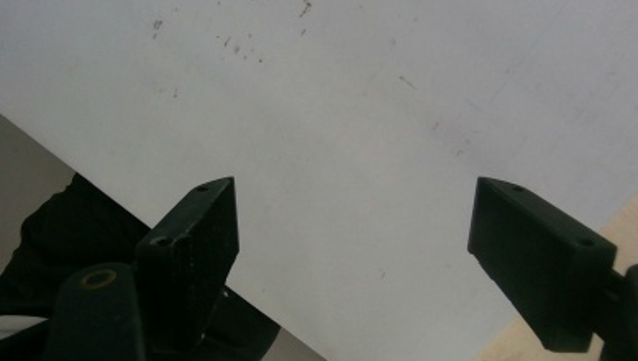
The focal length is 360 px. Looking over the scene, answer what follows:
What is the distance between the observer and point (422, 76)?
0.871ft

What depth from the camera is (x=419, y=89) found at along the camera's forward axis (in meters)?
0.268

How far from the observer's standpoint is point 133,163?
32.8cm

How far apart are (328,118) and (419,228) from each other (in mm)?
114

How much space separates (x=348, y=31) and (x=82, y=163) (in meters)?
0.274

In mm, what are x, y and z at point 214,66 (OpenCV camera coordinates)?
(-87, -95, 296)

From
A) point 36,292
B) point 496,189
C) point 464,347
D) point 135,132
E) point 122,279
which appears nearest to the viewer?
point 122,279

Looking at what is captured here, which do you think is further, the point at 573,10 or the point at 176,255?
the point at 573,10

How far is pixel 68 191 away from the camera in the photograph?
504 millimetres

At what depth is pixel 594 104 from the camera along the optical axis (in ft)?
0.806

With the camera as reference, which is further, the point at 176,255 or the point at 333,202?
the point at 333,202

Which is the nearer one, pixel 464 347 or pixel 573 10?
pixel 573 10

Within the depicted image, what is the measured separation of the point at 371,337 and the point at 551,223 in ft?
0.876

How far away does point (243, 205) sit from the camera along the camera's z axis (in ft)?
1.025

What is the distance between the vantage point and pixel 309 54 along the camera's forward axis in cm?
27.9

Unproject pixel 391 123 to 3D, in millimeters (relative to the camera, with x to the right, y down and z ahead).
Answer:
(56, -44, 276)

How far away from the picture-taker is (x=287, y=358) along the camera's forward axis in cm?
112.0

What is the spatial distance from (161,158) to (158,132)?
0.023 meters

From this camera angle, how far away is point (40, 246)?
49.4cm

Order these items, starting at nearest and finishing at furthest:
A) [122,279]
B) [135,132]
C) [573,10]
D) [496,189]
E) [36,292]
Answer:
[122,279] < [496,189] < [573,10] < [135,132] < [36,292]

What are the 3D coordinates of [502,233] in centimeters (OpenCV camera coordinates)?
(4.6, 1.3, 8.9)

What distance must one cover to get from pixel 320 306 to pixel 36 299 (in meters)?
0.435

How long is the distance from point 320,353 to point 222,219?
0.273m
